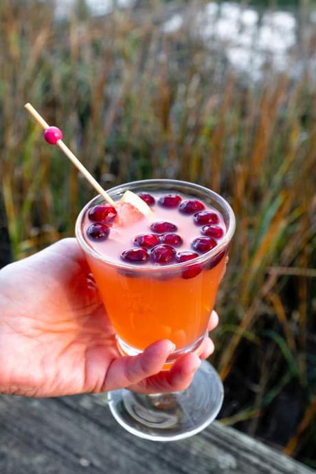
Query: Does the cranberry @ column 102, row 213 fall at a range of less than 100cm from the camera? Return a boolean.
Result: True
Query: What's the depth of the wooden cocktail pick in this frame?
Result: About 49.5cm
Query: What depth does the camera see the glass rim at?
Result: About 47.6cm
